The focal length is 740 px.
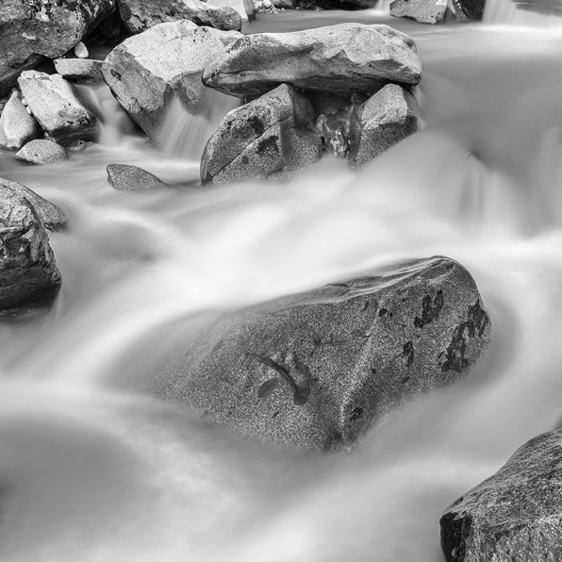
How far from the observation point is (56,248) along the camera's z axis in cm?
662

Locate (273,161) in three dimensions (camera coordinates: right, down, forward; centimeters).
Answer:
(-7, -121, 754)

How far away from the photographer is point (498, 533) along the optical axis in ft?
8.95

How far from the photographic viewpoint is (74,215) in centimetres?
736

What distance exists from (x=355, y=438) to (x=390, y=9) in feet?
31.6

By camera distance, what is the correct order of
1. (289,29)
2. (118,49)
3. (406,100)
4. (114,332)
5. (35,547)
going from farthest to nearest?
(289,29)
(118,49)
(406,100)
(114,332)
(35,547)

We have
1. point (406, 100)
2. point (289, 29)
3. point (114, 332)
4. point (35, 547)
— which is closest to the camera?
point (35, 547)

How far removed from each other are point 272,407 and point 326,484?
54cm

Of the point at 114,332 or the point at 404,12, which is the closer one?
the point at 114,332

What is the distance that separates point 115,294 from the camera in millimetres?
6148

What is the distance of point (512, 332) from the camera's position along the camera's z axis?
5.08m

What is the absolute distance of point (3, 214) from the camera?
5.30m

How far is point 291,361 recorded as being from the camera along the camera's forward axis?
426 cm

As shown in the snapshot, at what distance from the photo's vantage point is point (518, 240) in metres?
6.37

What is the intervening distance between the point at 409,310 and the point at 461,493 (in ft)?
3.60

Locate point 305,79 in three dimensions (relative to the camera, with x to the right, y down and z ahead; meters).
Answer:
(0.26, -2.08, 7.71)

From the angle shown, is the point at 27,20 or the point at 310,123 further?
the point at 27,20

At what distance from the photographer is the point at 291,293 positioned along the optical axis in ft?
17.2

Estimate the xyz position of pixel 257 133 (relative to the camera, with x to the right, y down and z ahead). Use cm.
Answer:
(-23, -149, 754)

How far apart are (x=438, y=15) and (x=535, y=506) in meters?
9.86

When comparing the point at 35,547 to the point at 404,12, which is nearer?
the point at 35,547

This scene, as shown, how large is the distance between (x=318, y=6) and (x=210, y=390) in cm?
1050

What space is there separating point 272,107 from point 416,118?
4.79ft
